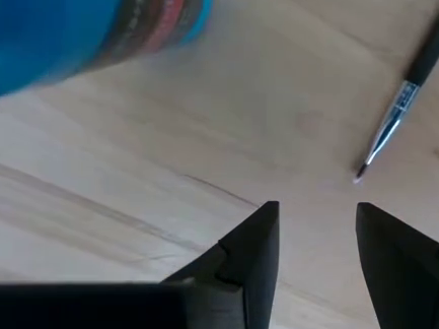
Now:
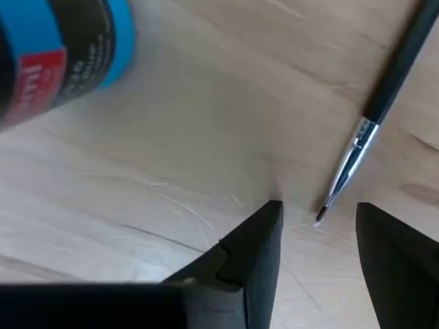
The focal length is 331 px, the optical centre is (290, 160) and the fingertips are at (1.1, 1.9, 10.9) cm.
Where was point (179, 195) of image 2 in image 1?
[240, 150]
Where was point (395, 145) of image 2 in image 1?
[433, 109]
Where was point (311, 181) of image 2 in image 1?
[353, 141]
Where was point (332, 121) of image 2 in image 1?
[375, 84]
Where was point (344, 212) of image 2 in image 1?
[382, 171]
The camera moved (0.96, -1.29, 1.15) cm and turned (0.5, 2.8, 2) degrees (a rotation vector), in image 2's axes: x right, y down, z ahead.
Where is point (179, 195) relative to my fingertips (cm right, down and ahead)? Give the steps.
Match in image 1: (240, 150)
Lens distortion: small
Corrected for the turn = (240, 150) rotated by (-0.5, -2.8, -2) degrees = (223, 155)
Disparity in x = 223 − 179 = 44 px
Pixels from centre = 223 − 290 = -67 px
Depth = (focal length × move right − pixels from centre × move ahead) ÷ disparity = (331 × 0.96 − (-67) × 1.15) ÷ 44 = (317.76 − (-77.05)) ÷ 44 = 394.81 ÷ 44 = 9.0 cm
Right of the camera = (x − centre x) × depth ÷ focal length = (179 − 290) × 9.0 ÷ 331 = -3.0 cm
Down from the camera = (y − centre y) × depth ÷ focal length = (195 − 160) × 9.0 ÷ 331 = 1.0 cm
From the fingertips = (right, down, depth) − fingertips = (-3.0, 1.0, 9.0) − (1.1, 1.9, 10.9) = (-4.1, -0.9, -1.9) cm
Would the fingertips close on that exact spot? maybe
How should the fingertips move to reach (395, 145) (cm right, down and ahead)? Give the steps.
Match in image 1: (433, 109)
Lens distortion: small
Corrected for the turn = (433, 109) rotated by (-0.5, -2.8, -2) degrees = (412, 108)
Disparity in y = 108 − 145 = -37 px
Pixels from centre = 108 − 160 = -52 px
Depth = (focal length × move down − pixels from centre × move ahead) ÷ disparity = (331 × (-1.29) − (-52) × 1.15) ÷ (-37) = (-426.99 − (-59.8)) ÷ (-37) = -367.19 ÷ (-37) = 9.9 cm
Right of the camera = (x − centre x) × depth ÷ focal length = (395 − 290) × 9.9 ÷ 331 = 3.1 cm
Down from the camera = (y − centre y) × depth ÷ focal length = (145 − 160) × 9.9 ÷ 331 = -0.4 cm
From the fingertips = (right, down, depth) − fingertips = (3.1, -0.4, 9.9) − (1.1, 1.9, 10.9) = (2.0, -2.3, -1.0) cm
Would the fingertips close on that exact spot? no
